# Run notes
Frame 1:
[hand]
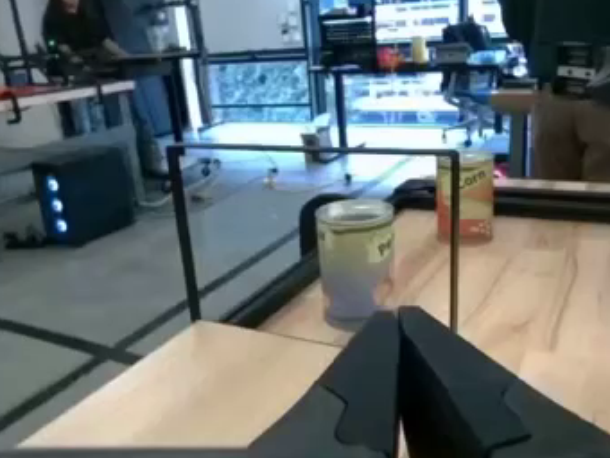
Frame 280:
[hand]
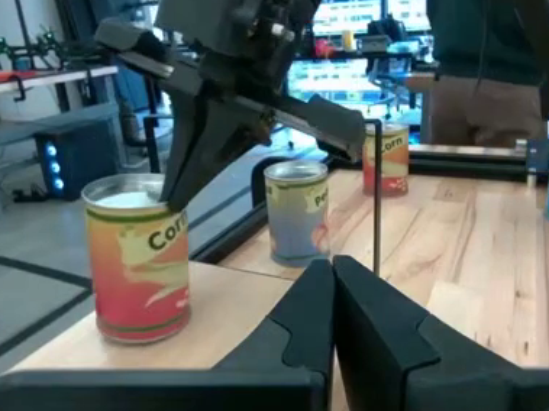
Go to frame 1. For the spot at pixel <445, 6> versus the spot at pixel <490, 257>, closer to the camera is the spot at pixel <490, 257>.
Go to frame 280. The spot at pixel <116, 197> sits 0.33 m from the camera.
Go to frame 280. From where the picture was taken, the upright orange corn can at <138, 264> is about 0.33 m away.
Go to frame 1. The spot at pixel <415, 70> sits 4.02 m from the camera.
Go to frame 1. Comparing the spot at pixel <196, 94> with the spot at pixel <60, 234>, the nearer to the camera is the spot at pixel <60, 234>.
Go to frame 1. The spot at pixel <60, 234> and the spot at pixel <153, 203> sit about 0.71 m from each other.
